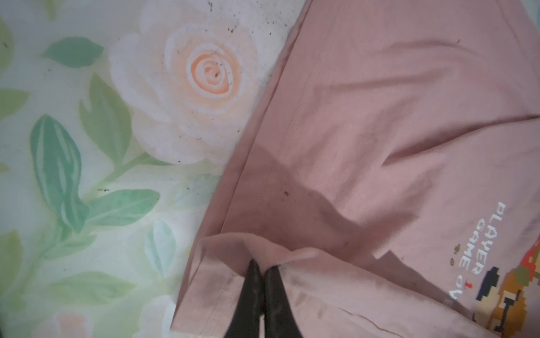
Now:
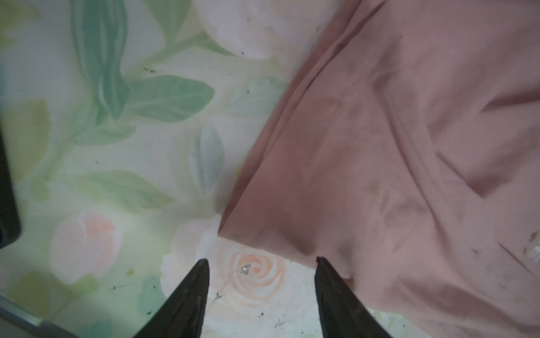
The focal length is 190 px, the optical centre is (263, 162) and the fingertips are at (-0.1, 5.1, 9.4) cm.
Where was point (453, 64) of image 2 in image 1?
[354, 137]
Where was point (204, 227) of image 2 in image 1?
[166, 302]
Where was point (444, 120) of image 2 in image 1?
[354, 180]
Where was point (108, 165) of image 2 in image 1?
[75, 270]
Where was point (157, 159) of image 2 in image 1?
[118, 256]
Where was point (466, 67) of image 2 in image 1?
[365, 137]
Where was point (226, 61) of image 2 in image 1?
[166, 170]
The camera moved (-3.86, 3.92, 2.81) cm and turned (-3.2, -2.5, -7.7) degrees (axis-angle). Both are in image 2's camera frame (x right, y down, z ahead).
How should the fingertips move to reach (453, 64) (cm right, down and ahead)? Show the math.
In image 1: (354, 137)
Lens distortion: small
Corrected for the turn = (354, 137) rotated by (3.2, 2.5, 7.7) degrees = (368, 139)
Parallax in x = 368 − 453 = -85 px
Pixels from centre = 368 − 263 = 105 px
Depth = (focal length × move right − pixels from centre × move ahead) ÷ parallax = (190 × (-3.86) − 105 × 2.81) ÷ (-85) = (-733.4 − 295.05) ÷ (-85) = -1028.45 ÷ (-85) = 12.1 cm
Right of the camera ≈ 12.2 cm
Down from the camera ≈ -5.8 cm
Offset = (right, down, depth) − fingertips = (12.2, -5.8, 12.1) − (-0.1, 5.1, 9.4) = (12.3, -10.9, 2.7) cm
If I closed now, would that point be between the fingertips? no
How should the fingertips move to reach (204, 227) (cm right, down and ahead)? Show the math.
In image 1: (166, 302)
Lens distortion: small, but non-square pixels can throw off triangulation
Depth by eye ≈ 11.5 cm
Right of the camera ≈ -3.6 cm
Down from the camera ≈ 3.7 cm
Offset = (right, down, depth) − fingertips = (-3.6, 3.7, 11.5) − (-0.1, 5.1, 9.4) = (-3.5, -1.4, 2.1) cm
If I closed now, would that point be between the fingertips? no
